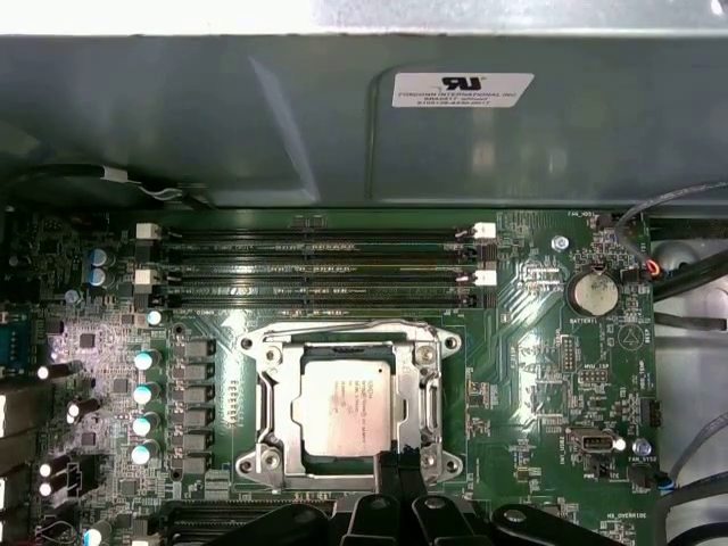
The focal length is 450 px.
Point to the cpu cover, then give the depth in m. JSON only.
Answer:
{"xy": [273, 393], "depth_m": 0.202}

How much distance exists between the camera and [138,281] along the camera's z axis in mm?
192

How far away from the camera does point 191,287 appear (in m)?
0.208

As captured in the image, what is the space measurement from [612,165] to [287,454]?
0.570 ft

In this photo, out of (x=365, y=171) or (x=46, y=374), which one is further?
(x=46, y=374)

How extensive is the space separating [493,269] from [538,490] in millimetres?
104

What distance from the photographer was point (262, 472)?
201 mm

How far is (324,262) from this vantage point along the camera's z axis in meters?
0.209

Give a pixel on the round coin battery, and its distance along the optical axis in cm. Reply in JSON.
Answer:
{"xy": [592, 292], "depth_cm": 20.4}

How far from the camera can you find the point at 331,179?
0.567ft

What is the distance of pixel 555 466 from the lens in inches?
8.08

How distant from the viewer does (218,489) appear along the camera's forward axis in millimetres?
204

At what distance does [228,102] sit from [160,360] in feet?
0.456

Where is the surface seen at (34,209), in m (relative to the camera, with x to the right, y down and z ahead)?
(-0.155, -0.033, 0.212)

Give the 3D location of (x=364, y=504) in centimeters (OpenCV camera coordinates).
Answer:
(0.1, 5.1, 10.2)

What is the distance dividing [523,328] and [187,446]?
162mm

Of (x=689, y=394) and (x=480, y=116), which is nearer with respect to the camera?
(x=480, y=116)

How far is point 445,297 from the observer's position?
0.207 m

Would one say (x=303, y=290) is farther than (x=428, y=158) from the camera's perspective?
Yes
